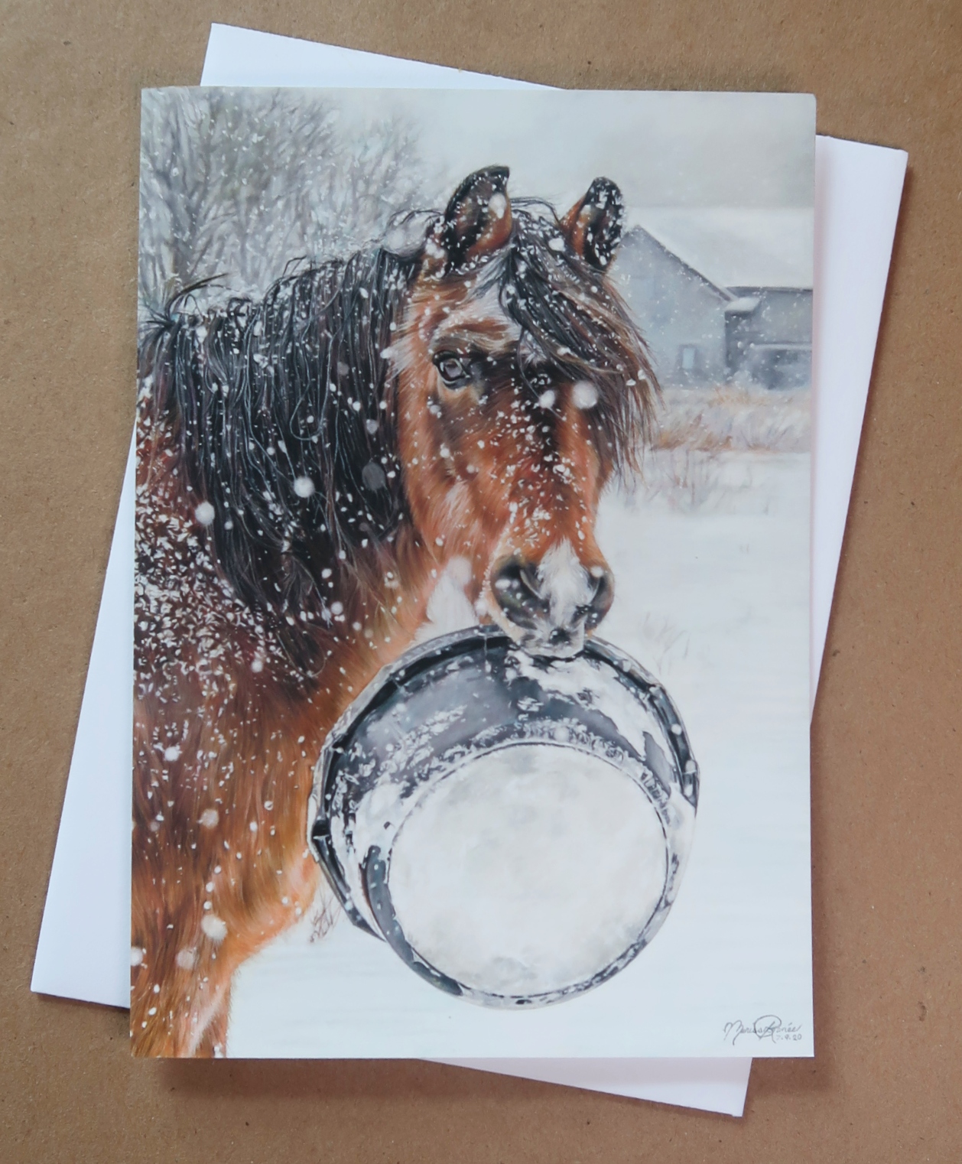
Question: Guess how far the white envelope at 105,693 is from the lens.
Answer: 15.1cm

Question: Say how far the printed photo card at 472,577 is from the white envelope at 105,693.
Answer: 7.3cm

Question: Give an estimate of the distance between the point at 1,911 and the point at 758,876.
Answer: 14.1cm

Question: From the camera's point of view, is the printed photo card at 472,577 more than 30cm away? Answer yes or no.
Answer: no

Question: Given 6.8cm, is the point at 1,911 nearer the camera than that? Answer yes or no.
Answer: no

